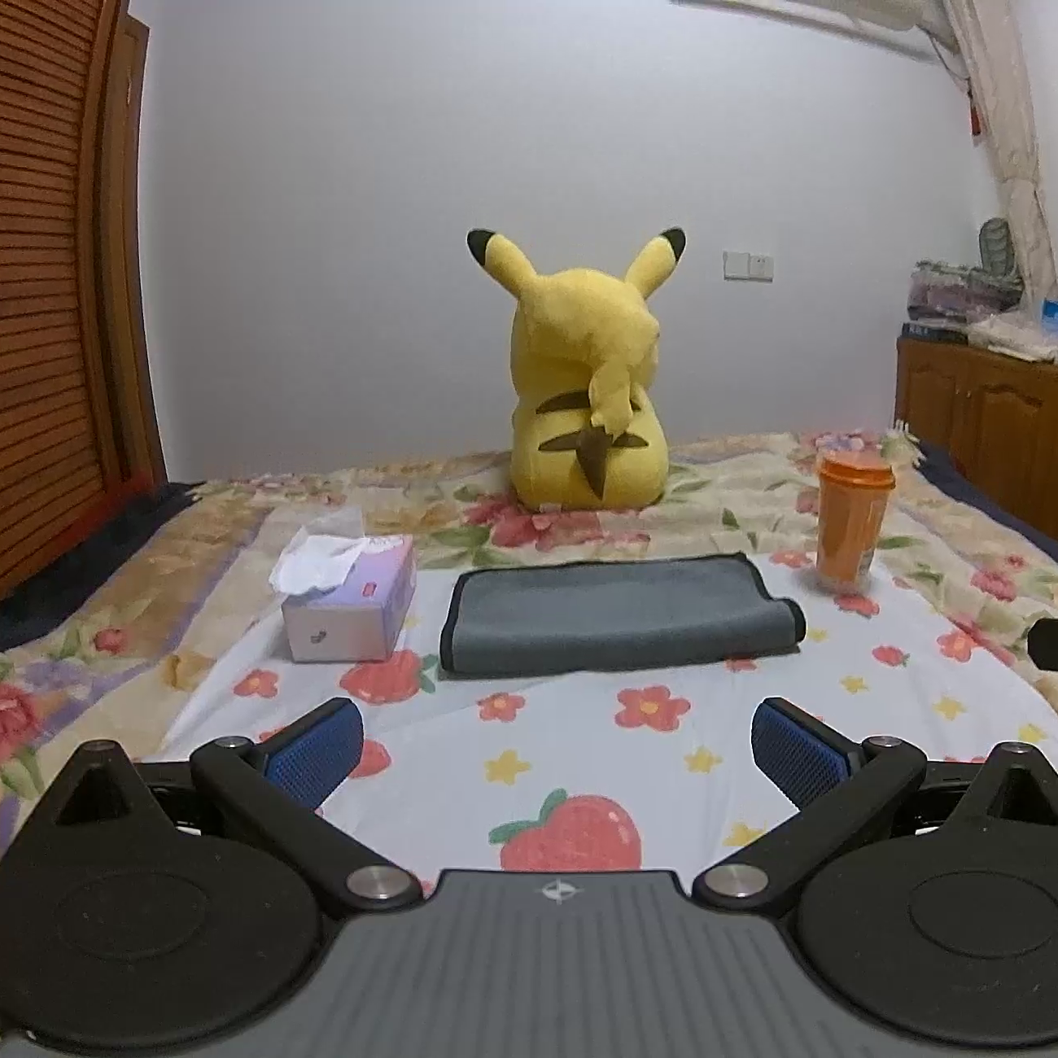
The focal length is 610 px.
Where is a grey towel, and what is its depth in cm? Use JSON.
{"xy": [621, 613], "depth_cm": 51.6}
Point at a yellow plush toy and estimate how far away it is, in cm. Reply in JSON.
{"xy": [588, 384], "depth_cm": 80.6}
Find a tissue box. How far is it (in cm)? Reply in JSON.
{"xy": [352, 602], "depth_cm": 46.0}
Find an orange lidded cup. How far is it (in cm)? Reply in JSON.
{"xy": [853, 522], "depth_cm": 53.5}
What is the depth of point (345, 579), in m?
0.483
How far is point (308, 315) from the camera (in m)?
1.600
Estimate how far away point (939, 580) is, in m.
0.609
